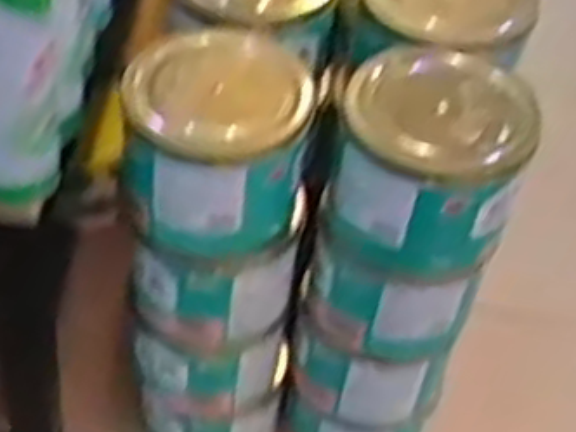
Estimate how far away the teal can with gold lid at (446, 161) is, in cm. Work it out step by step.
Endpoints: (432, 49), (432, 276)
Physical size ≈ 16.9 cm
Apparent size = 276 − 49 = 227 px
Focal length ≈ 1110 px
Distance from the camera = focal length × physical size / apparent size = 1110 × 16.9 / 227 = 82.6 cm
